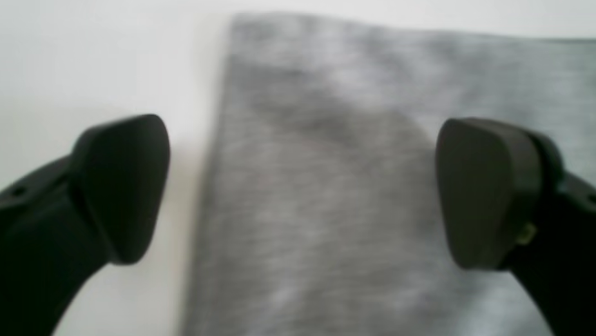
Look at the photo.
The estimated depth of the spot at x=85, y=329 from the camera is 10.6 centimeters.
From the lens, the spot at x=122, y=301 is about 10.9 centimeters away.
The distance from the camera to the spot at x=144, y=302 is 11.0 centimeters.
